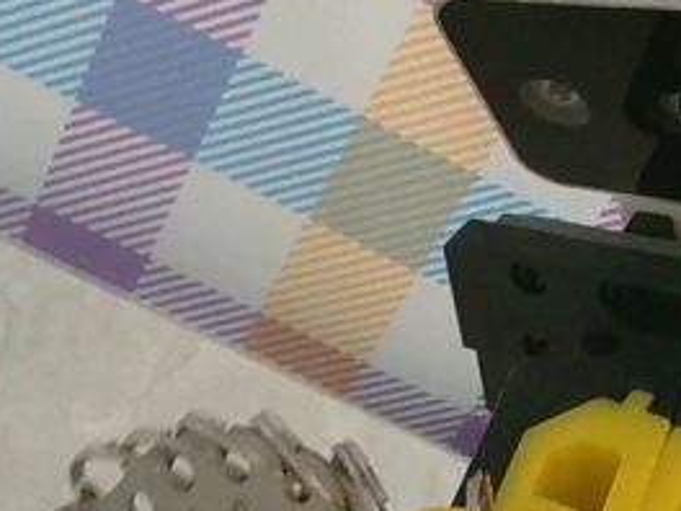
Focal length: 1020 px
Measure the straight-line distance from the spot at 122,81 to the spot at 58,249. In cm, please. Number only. 14.5
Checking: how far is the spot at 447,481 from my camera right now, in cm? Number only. 67.9
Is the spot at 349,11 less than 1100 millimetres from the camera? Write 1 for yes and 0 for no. 1
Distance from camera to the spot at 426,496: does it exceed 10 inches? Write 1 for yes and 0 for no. 1
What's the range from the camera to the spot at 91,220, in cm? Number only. 75.3
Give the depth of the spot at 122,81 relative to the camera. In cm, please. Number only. 69.6
